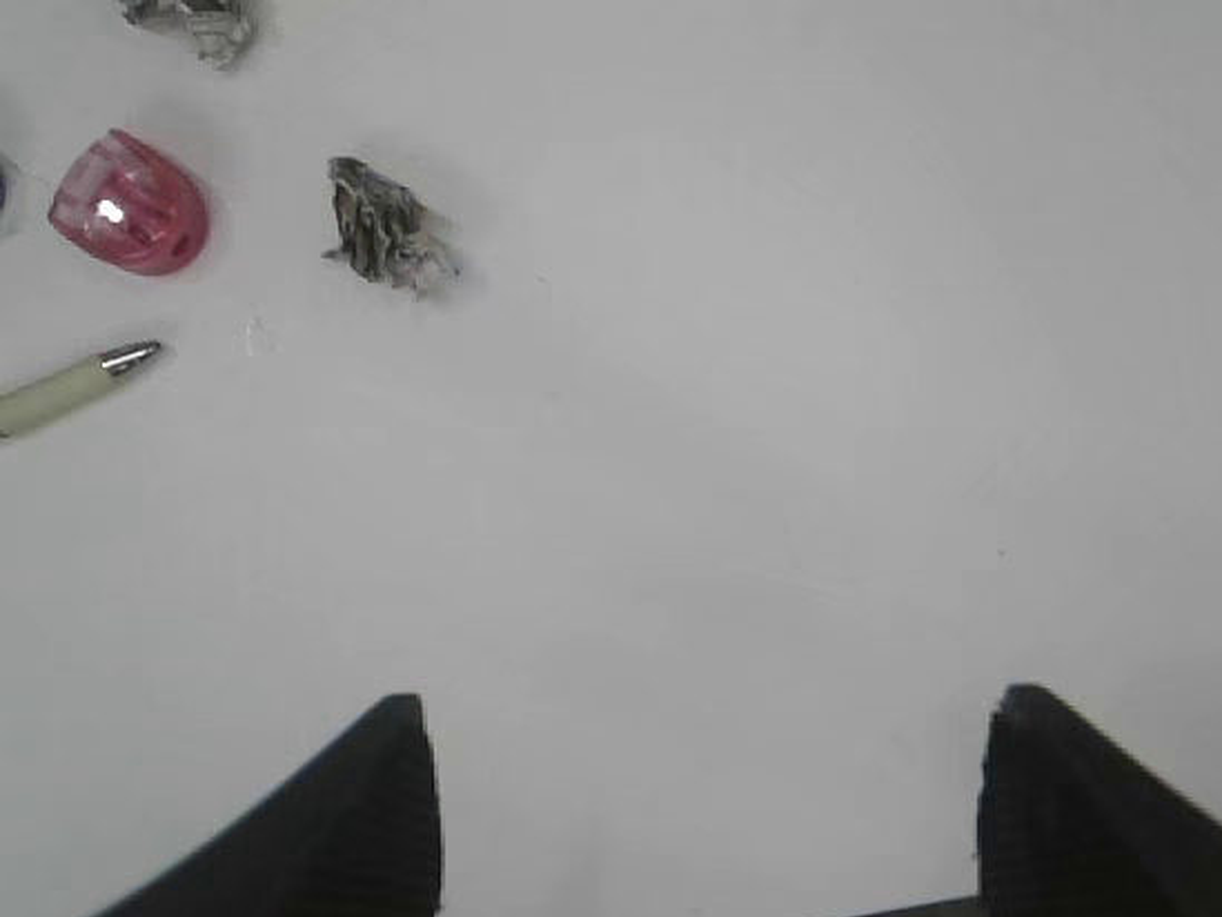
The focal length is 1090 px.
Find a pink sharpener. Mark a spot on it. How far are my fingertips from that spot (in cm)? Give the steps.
Where the fingertips would meet: at (705, 721), depth ~ 12.1 cm
Pink sharpener: at (125, 205), depth ~ 33.5 cm
Forward = object depth - fingertip depth = 33.5 - 12.1 = 21.4 cm
Right of the fingertips ~ -17.8 cm
Down from the fingertips ~ -11.3 cm
Distance = sqrt(forward**2 + right**2 + down**2) = sqrt(21.4**2 + (-17.8)**2 + (-11.3)**2) = 30.0 cm
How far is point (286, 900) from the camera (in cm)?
7.9
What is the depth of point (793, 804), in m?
0.352
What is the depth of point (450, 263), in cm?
35.2
